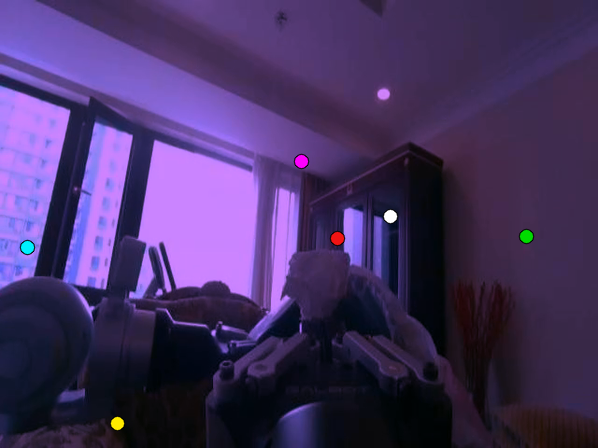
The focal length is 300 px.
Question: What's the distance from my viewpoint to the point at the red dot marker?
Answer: 3.12 m

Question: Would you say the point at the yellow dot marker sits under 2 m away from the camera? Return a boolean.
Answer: True

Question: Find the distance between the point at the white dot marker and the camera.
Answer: 2.52 m

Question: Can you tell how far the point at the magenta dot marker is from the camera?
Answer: 3.47 m

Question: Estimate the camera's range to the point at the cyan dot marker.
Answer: 2.68 m

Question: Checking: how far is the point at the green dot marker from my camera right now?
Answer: 1.97 m

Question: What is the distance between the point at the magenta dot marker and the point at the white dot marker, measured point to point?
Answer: 1.30 m

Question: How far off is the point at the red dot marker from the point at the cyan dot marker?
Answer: 2.85 m

